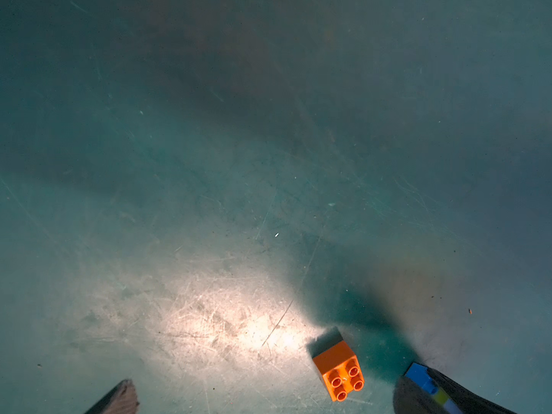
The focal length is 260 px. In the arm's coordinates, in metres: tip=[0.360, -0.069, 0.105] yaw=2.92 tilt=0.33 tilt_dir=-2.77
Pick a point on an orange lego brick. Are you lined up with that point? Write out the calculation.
Orange lego brick: pixel (336, 363)
Spot straight below the gripper: (229, 268)
Error right in the picture ≈ 0.081 m
Error up in the picture ≈ -0.081 m
Picture right, in the arm's axes = (cos(yaw), sin(yaw)) = (cos(2.92), sin(2.92)) = (-0.976, 0.220)
Picture up, in the arm's axes = (-sin(yaw), cos(yaw)) = (-0.220, -0.976)
Move = error right · picture right + error up · picture up = 0.081 · (-0.976, 0.220) + (-0.081) · (-0.220, -0.976) = (-0.061, 0.097) m
Goal = tip + move = (0.360, -0.069) + (-0.061, 0.097) = (0.299, 0.028) m
Length of the move = √((-0.061)² + 0.097²) = 0.115 m
Lined up (within 0.02 m)? 0.115 ≥ 0.02, so no
